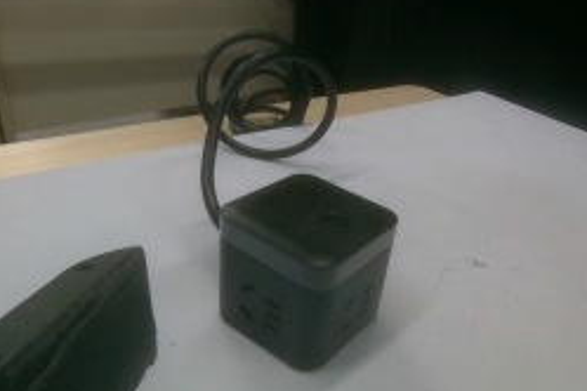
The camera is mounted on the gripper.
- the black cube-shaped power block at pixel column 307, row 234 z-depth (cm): 20.3
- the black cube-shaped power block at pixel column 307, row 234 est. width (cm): 7.2
